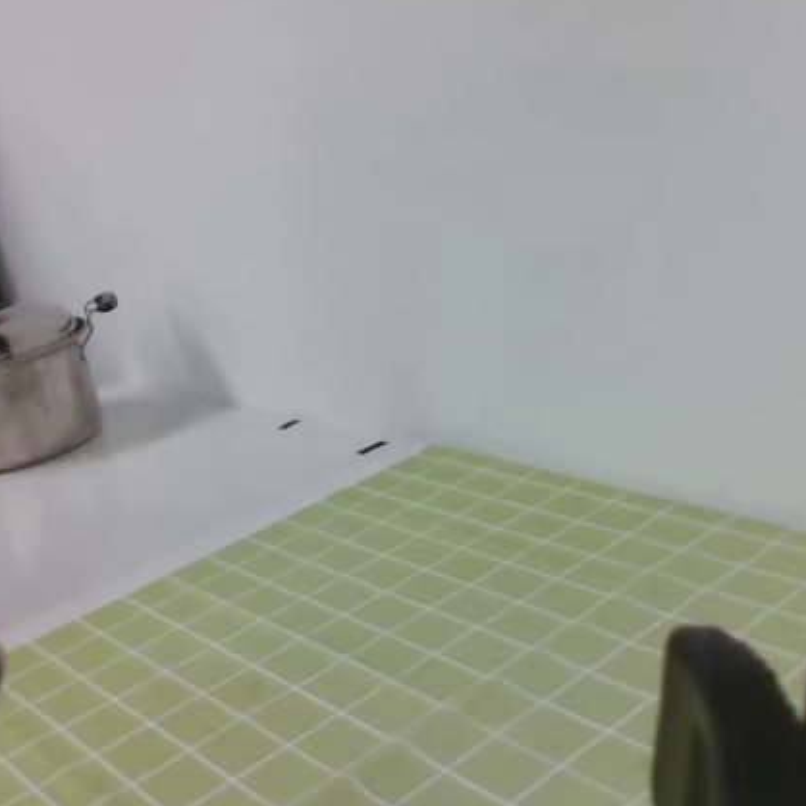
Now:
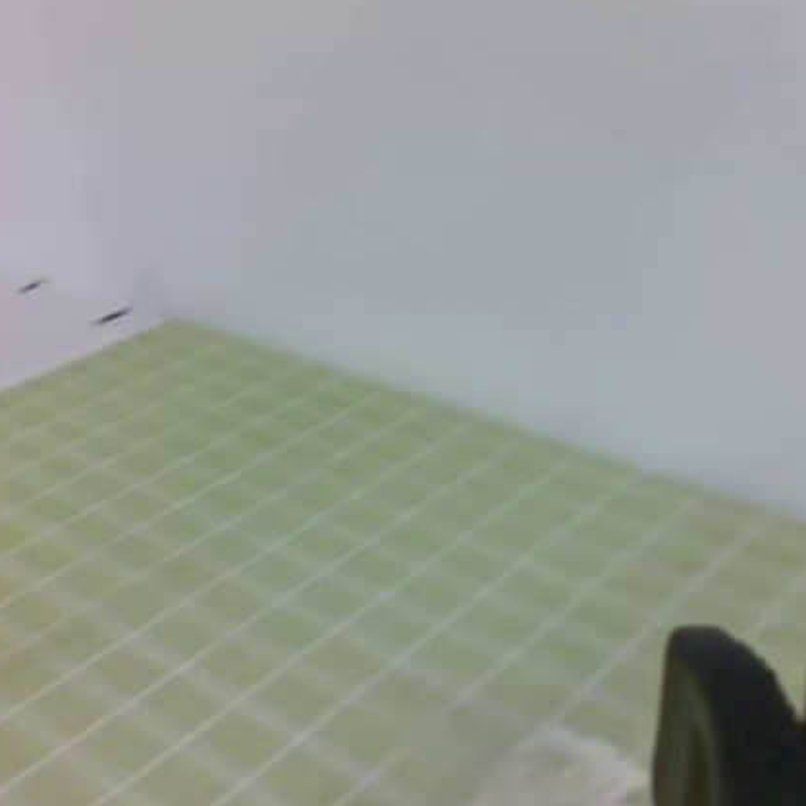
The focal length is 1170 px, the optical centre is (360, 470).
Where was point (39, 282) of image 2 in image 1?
[296, 419]
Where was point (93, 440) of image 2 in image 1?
[370, 566]
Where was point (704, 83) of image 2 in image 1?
out of view
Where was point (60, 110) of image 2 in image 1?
[318, 248]
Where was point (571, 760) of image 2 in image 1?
out of view
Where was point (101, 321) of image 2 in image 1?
[362, 451]
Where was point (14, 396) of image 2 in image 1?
[286, 527]
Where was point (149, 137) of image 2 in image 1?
[408, 264]
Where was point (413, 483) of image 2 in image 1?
[726, 597]
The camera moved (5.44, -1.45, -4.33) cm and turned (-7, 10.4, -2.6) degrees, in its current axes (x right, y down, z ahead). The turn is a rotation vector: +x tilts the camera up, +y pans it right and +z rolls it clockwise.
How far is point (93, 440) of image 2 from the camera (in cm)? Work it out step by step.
Match in image 1: (370, 566)
Lens distortion: small
Without the rotation = (370, 566) rotated by (7, -10.4, 2.6) degrees = (154, 418)
Parallax in x = 154 - 93 = 61 px
Pixels from centre = 154 - 360 = -206 px
Depth = (focal length * move right - pixels from centre * move ahead) / parallax = (1170 * 5.44 - (-206) * (-4.33)) / 61 = (6364.8 - 891.98) / 61 = 5472.82 / 61 = 89.7 cm
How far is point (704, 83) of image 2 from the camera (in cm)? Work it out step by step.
Match in image 1: out of view, so can't triangulate
Estimated depth: about 68.6 cm
